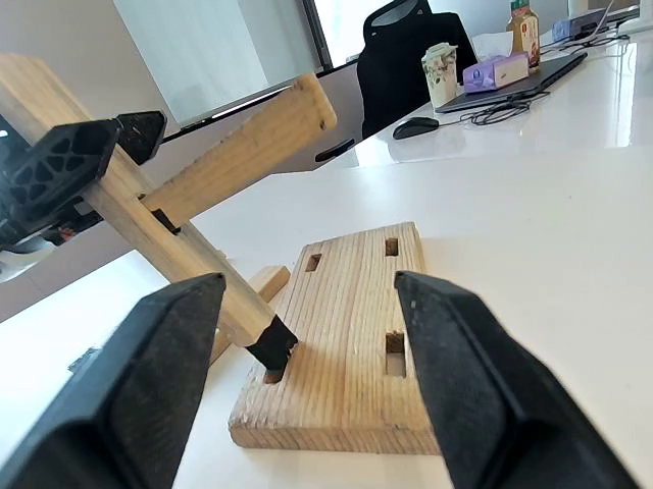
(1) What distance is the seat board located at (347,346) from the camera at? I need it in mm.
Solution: 207
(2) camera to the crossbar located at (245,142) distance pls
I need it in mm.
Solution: 141
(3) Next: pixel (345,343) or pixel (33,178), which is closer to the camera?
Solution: pixel (33,178)
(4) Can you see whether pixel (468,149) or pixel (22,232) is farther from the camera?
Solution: pixel (468,149)
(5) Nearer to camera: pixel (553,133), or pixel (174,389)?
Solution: pixel (174,389)
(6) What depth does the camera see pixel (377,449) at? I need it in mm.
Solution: 165
